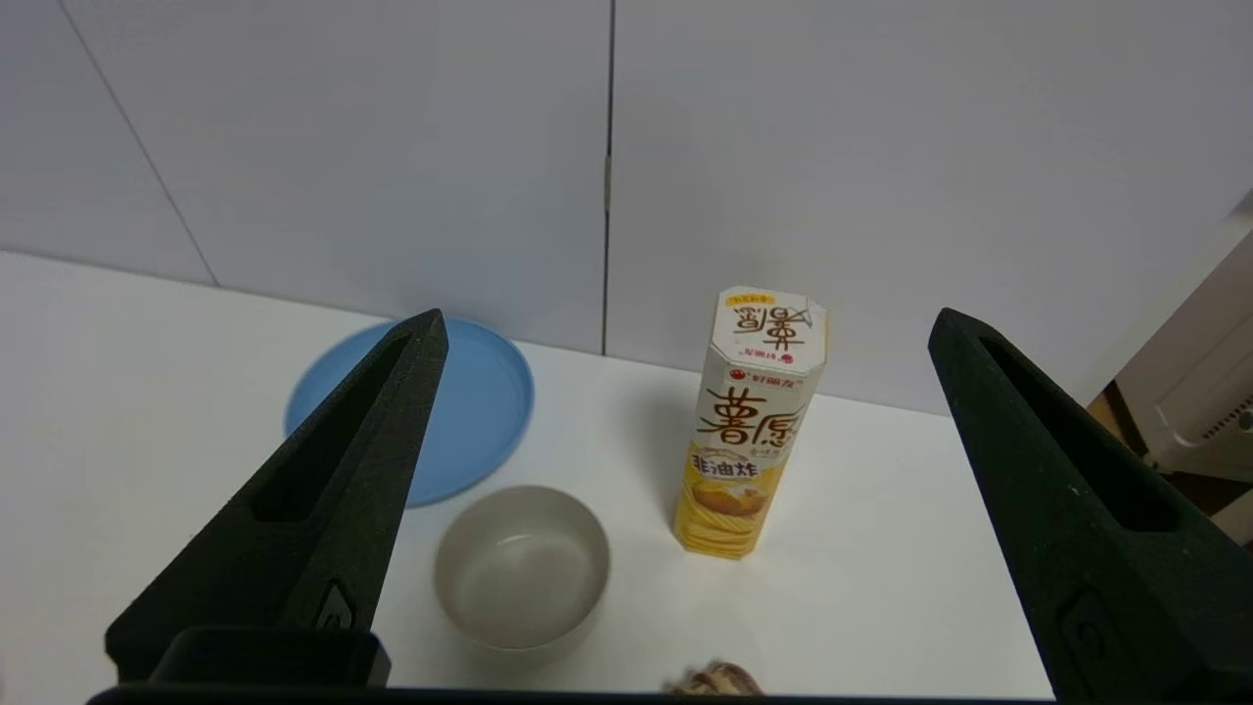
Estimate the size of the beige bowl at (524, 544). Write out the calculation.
Actual size ≈ 11.5 cm
Edge pixels: (435, 567), (608, 572)
Size in the image = √((608 - 435)² + (572 - 567)²) = 173 px
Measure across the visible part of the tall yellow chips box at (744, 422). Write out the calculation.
Actual size ≈ 5.6 cm
Edge pixels: (696, 412), (795, 433)
Size in the image = √((795 - 696)² + (433 - 412)²) = 101 px
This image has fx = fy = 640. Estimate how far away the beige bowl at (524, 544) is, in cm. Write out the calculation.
Depth = focal length × actual size / size in the image = 640 × 11.5 / 173 = 42.5 cm
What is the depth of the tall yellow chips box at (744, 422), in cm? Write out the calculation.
Depth = focal length × actual size / size in the image = 640 × 5.6 / 101 = 35.5 cm
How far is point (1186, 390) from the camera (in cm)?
131.6
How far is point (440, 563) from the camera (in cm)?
41.1
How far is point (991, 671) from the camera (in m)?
0.428
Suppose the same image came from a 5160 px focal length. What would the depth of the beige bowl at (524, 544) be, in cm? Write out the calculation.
Depth = focal length × actual size / size in the image = 5160 × 11.5 / 173 = 343.0 cm
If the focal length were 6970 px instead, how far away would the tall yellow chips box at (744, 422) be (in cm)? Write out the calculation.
Depth = focal length × actual size / size in the image = 6970 × 5.6 / 101 = 386.5 cm
